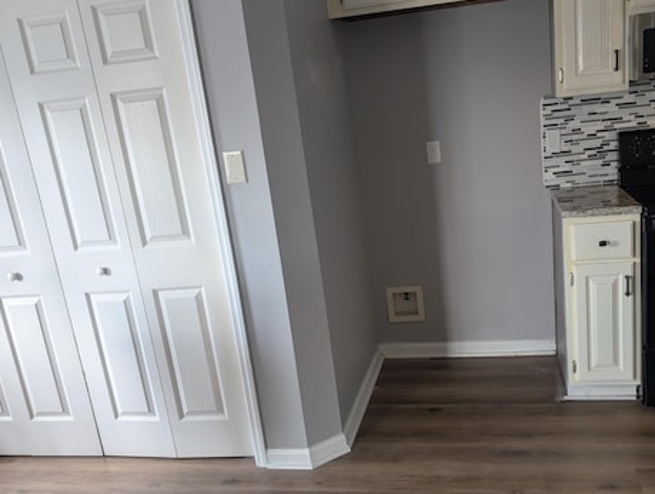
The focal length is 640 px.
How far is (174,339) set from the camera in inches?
106

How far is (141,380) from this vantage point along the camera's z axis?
2766 millimetres

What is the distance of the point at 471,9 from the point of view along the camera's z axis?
10.3 ft

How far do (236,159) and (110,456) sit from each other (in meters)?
1.52

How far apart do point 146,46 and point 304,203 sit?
2.68 feet

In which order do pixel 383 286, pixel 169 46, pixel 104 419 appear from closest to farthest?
pixel 169 46, pixel 104 419, pixel 383 286

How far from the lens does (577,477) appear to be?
2281mm

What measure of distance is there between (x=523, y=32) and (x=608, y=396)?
174 centimetres

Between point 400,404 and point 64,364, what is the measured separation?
153 centimetres

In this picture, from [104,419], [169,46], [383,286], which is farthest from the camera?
[383,286]

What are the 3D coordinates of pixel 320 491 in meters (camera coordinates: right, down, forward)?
(-0.03, 0.94, 2.42)

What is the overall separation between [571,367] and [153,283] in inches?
72.2

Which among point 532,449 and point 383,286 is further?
point 383,286

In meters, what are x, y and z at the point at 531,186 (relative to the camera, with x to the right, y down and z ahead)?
(1.03, -0.31, 3.24)

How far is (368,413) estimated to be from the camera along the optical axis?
2.98 meters

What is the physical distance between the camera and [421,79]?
3246mm

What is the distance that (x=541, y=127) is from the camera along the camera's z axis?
10.3 feet

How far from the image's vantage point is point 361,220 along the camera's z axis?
3400 mm

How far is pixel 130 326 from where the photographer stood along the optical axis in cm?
272

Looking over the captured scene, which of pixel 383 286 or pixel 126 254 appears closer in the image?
pixel 126 254

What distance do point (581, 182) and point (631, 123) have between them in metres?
0.35

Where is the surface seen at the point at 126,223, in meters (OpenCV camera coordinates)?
(-0.80, -0.09, 2.61)

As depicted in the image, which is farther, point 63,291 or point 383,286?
point 383,286
